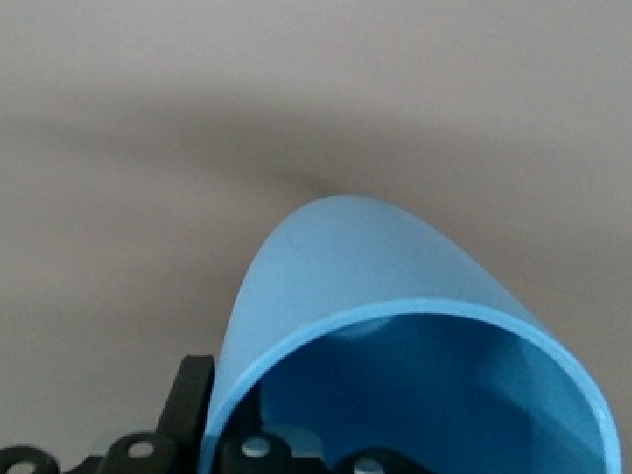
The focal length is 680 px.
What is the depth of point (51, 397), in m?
0.343
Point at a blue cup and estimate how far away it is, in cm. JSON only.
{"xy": [372, 334], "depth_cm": 23.5}
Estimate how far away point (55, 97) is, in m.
0.304
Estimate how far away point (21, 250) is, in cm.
32.3
